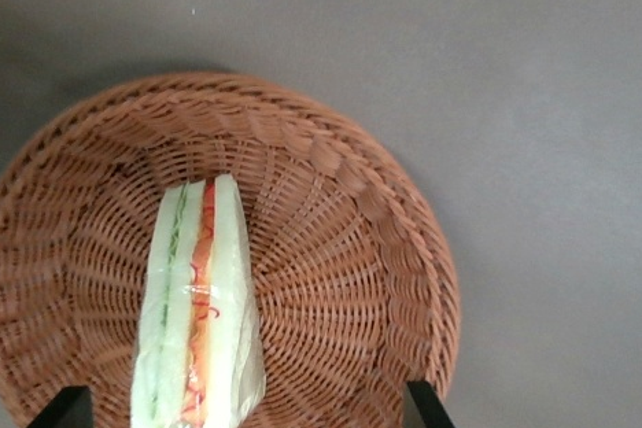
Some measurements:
To put the sandwich dead centre, is aiming the camera a bit more to the left the correct fix?
yes
To slide the sandwich toward the centre of the photo, which side of it should you push on, right or left?
left
